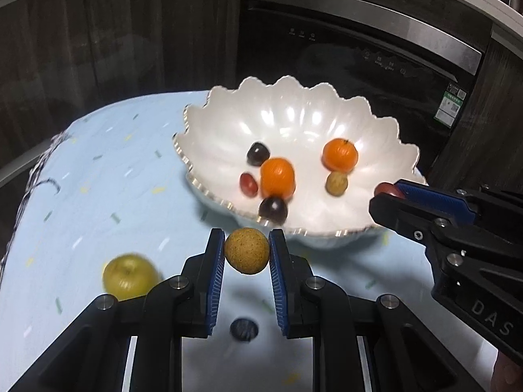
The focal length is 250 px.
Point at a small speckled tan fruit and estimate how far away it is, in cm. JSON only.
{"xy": [245, 245], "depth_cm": 10.7}
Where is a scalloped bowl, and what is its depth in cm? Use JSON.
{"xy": [294, 120], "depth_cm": 36.1}
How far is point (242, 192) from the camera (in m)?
0.27
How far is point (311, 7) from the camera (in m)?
0.44
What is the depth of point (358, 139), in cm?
32.8
